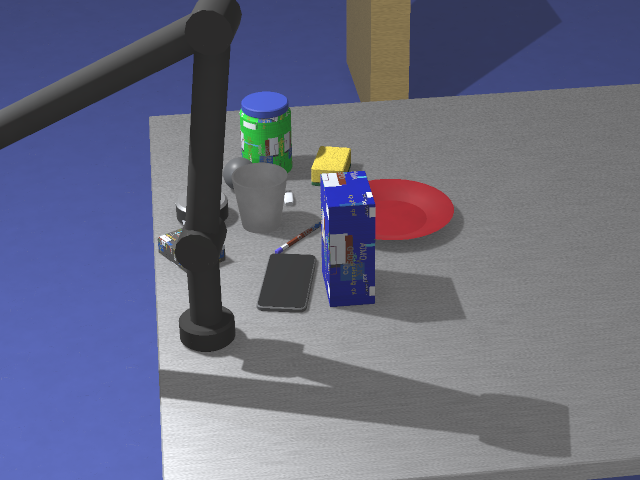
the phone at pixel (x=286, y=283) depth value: 208 centimeters
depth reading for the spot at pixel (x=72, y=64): 460 centimeters
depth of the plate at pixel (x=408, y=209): 228 centimeters
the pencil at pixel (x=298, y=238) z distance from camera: 220 centimeters
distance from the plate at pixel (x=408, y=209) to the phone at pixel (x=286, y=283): 30 centimeters
